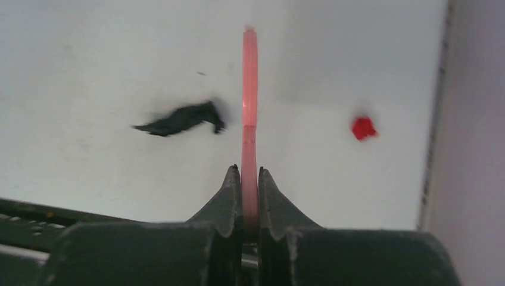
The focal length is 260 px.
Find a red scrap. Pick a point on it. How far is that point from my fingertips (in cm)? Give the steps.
Where the fingertips would meet: at (251, 172), depth ≈ 14.9 cm
Red scrap: at (363, 130), depth ≈ 37.2 cm
Forward = object depth - fingertip depth = 37.2 - 14.9 = 22.3 cm
Right of the fingertips ≈ 16.0 cm
Down from the fingertips ≈ -3.5 cm
Total distance = √(forward² + right² + down²) = √(22.3² + 16.0² + (-3.5)²) = 27.7 cm
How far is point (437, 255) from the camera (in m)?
0.034
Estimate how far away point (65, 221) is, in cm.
42.4
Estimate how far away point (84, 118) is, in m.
0.423
